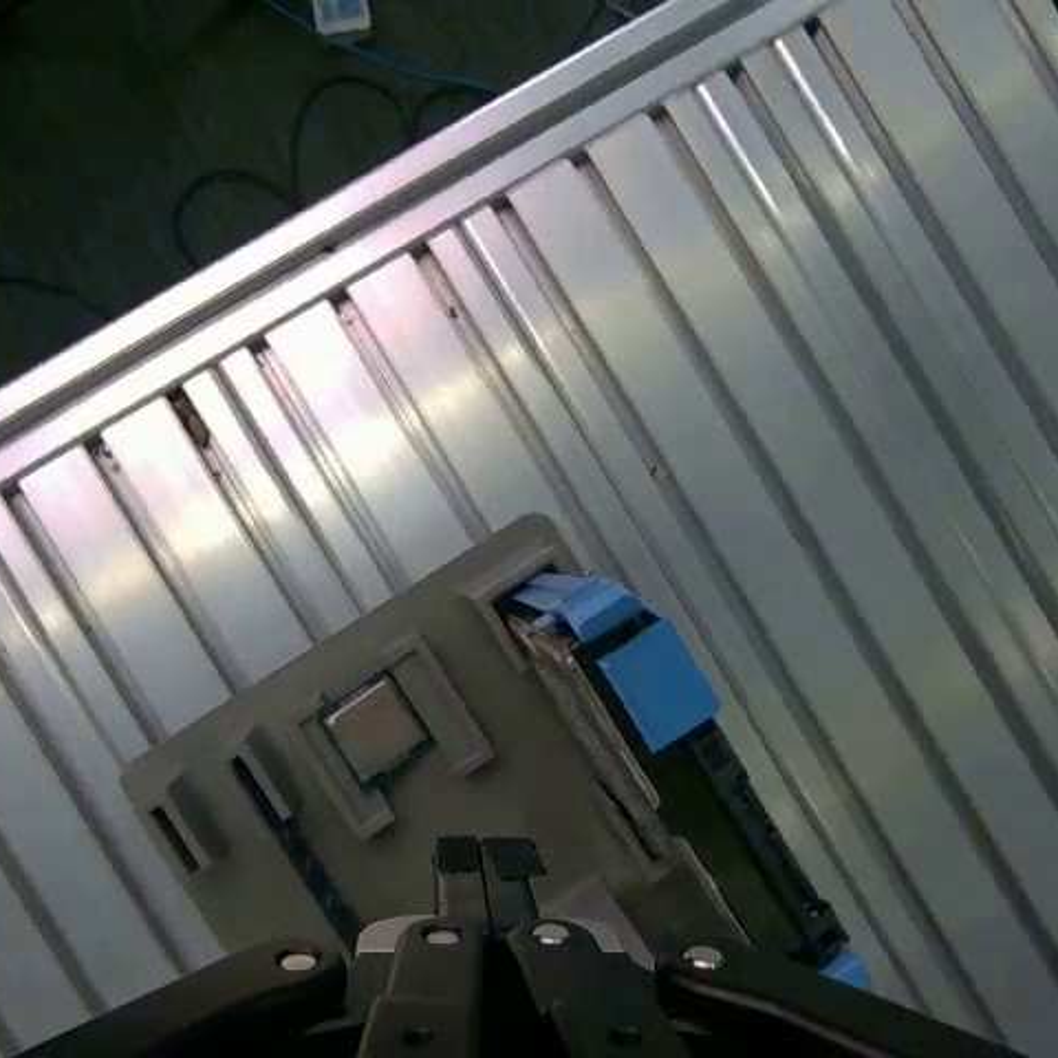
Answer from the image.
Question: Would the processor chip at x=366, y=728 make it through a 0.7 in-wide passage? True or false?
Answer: False

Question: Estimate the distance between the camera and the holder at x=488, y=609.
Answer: 13 in

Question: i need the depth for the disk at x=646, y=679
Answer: 8 in

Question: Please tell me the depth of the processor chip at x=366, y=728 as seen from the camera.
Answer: 14 in

